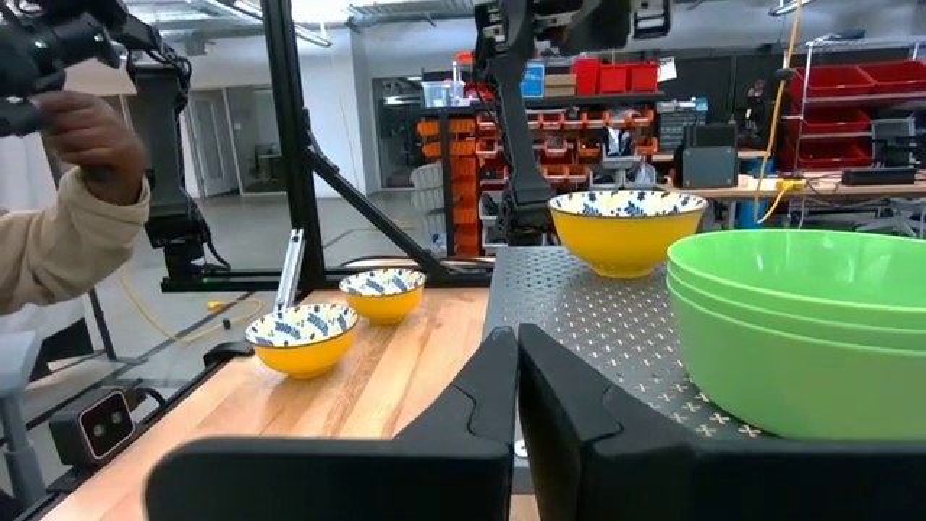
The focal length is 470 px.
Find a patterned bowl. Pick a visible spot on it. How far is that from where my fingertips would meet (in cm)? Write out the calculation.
Where the fingertips would meet: pixel (510, 342), depth ≈ 10.9 cm
Patterned bowl: pixel (384, 291), depth ≈ 68.6 cm
Ahead = object depth − fingertip depth = 68.6 − 10.9 = 57.7 cm
Right of the fingertips ≈ -12.9 cm
Down from the fingertips ≈ 2.3 cm
Distance = √(ahead² + right² + down²) = √(57.7² + (-12.9)² + 2.3²) = 59.2 cm
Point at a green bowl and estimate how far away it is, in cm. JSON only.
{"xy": [815, 390], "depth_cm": 15.8}
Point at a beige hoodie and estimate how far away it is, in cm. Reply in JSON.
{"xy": [65, 243], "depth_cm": 49.7}
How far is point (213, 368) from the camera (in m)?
0.558
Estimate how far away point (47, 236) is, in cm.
49.4
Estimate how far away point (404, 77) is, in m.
4.818
